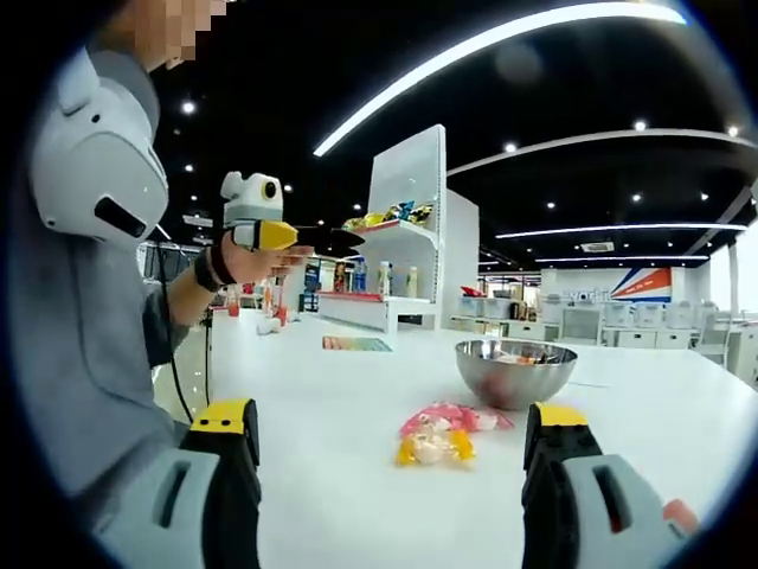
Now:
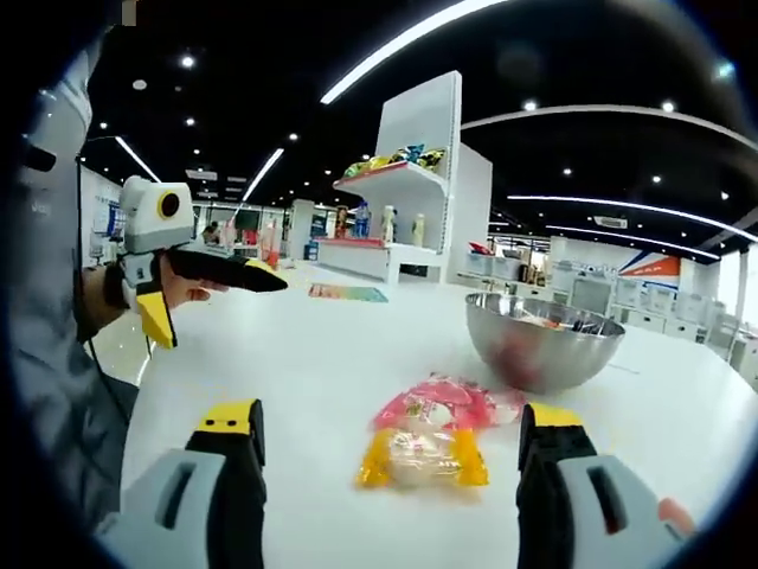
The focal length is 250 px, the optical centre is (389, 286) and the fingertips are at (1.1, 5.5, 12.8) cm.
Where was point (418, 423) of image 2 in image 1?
[428, 430]
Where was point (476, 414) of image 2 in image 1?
[466, 422]
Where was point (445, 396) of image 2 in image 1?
[445, 413]
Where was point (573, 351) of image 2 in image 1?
[535, 379]
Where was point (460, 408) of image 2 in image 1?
[456, 420]
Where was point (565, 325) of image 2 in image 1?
[534, 359]
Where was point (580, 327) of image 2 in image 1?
[546, 359]
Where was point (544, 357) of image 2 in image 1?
[513, 386]
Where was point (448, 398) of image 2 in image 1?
[447, 414]
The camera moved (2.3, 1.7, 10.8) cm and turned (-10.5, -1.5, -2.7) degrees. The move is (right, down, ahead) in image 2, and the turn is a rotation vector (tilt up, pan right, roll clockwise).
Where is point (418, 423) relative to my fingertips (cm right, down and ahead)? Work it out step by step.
Match in image 1: (428, 430)
Lens distortion: too large to triangulate
Estimated depth ≈ 15.6 cm
Right of the camera ≈ 2.0 cm
Down from the camera ≈ 9.7 cm
Offset = (right, down, depth) - fingertips = (2.0, 9.7, 15.6) - (1.1, 5.5, 12.8) = (0.9, 4.2, 2.8) cm
Between the fingers? no
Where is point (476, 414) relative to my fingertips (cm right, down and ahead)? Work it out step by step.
Match in image 1: (466, 422)
Lens distortion: too large to triangulate
Estimated depth ≈ 17.1 cm
Right of the camera ≈ 6.9 cm
Down from the camera ≈ 10.2 cm
Offset = (right, down, depth) - fingertips = (6.9, 10.2, 17.1) - (1.1, 5.5, 12.8) = (5.8, 4.7, 4.3) cm
Between the fingers? no
